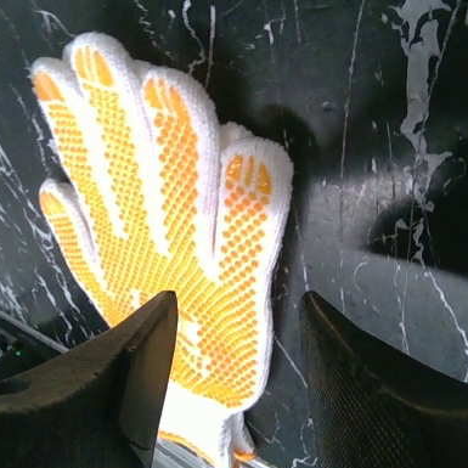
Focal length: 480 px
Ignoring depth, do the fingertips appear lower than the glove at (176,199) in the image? yes
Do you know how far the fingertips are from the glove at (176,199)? 4.9 centimeters
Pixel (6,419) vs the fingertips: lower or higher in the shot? lower
